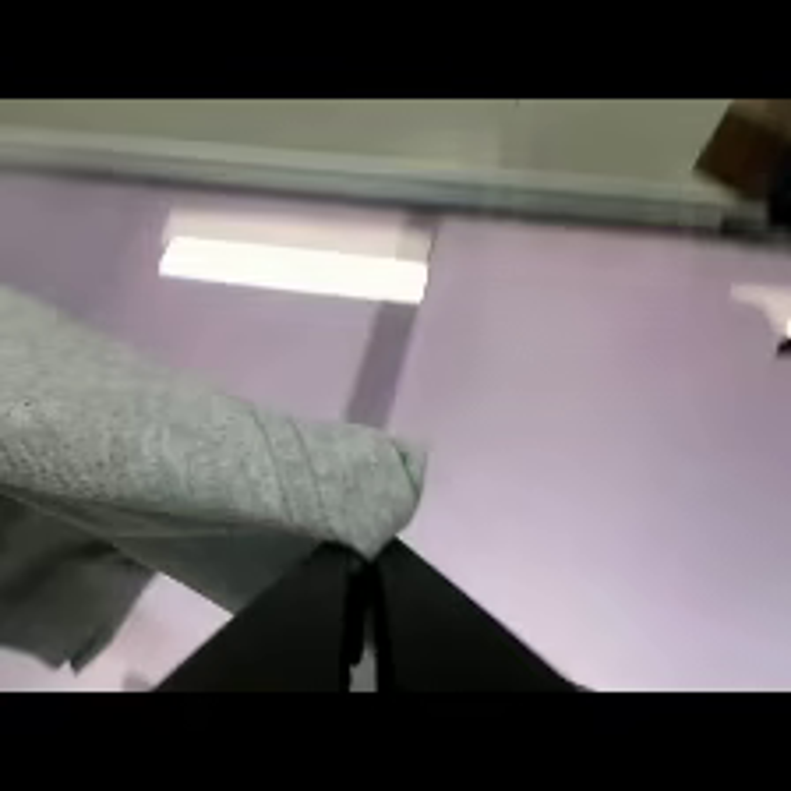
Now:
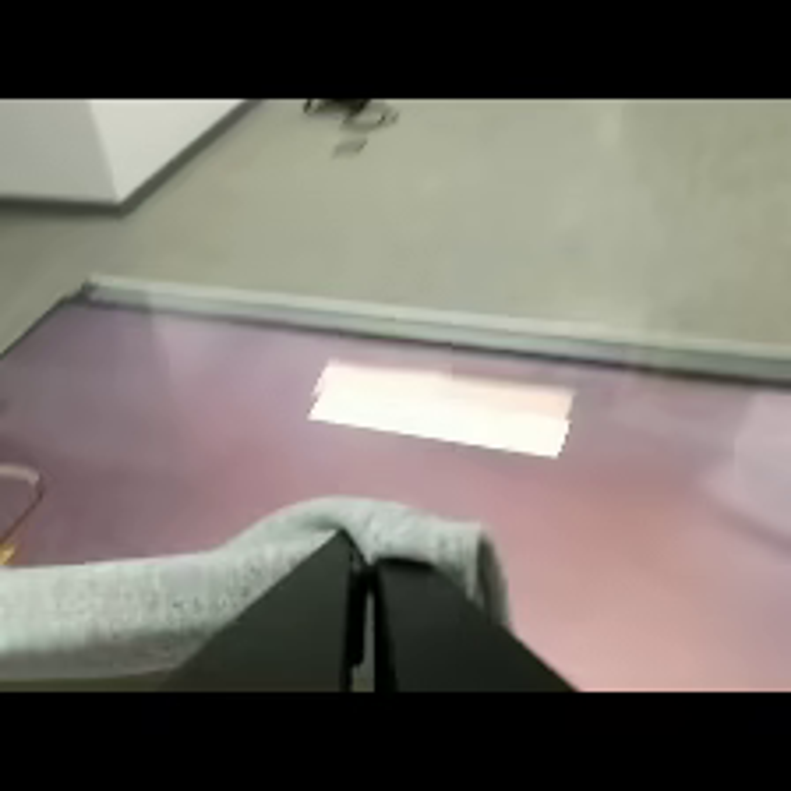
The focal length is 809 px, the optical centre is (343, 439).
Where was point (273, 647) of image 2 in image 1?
on the gripper
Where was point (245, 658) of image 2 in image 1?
on the gripper
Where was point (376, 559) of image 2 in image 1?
on the gripper
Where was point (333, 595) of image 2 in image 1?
on the gripper
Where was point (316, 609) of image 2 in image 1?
on the gripper
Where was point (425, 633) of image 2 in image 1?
on the gripper
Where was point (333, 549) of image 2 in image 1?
on the gripper
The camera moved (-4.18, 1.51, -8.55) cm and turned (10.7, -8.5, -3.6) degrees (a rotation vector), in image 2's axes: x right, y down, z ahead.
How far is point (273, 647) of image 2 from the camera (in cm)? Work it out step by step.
Match in image 1: it moves with the camera, so can't triangulate
Depth by eye ~ 10.8 cm
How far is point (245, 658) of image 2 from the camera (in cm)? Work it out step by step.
Match in image 1: it moves with the camera, so can't triangulate
Depth by eye ~ 10.5 cm
